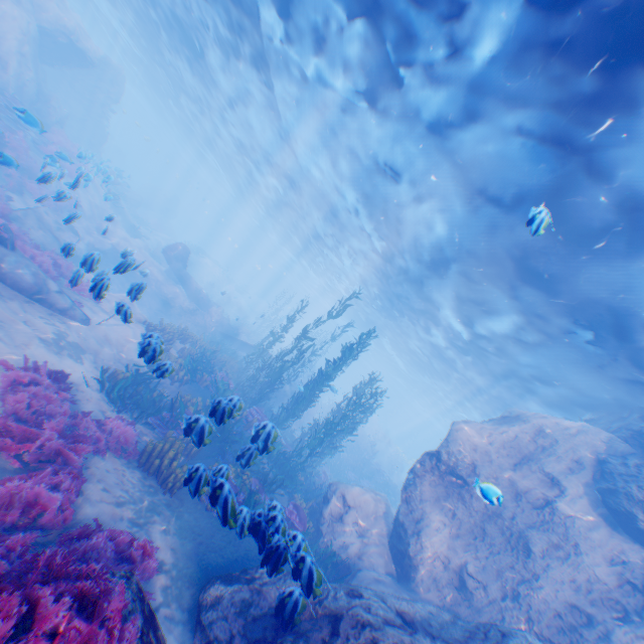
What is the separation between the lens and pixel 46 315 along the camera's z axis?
9.98 m

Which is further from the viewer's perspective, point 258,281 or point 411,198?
point 258,281

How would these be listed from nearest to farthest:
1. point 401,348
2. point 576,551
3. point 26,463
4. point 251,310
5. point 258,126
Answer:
point 26,463 → point 576,551 → point 258,126 → point 401,348 → point 251,310

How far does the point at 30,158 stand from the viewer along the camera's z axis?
17.4 m

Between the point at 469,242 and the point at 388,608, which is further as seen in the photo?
the point at 469,242

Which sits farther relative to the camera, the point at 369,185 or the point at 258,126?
the point at 258,126

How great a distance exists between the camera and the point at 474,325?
18.2 metres

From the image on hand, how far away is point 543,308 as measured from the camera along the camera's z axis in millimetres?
12375

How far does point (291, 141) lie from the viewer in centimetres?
1927

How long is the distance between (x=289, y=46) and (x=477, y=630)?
18537mm

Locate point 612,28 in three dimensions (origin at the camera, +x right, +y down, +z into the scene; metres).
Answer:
(4.96, -5.01, 5.50)

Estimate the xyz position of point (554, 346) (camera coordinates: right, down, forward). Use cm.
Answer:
(988, 105, 1366)

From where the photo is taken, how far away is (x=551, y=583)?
334 inches

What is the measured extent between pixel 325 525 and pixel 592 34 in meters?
13.7

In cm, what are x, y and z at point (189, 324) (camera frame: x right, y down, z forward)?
(-932, 18, 2267)

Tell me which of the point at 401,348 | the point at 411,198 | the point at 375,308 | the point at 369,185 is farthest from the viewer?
the point at 401,348

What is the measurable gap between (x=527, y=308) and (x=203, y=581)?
45.6ft

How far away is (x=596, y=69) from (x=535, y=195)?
3.32 metres

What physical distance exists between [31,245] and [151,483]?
9901 mm

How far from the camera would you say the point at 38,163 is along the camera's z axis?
18297mm

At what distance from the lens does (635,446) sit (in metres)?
11.1

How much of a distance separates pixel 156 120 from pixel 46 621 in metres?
74.0

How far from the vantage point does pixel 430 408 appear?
5628 centimetres
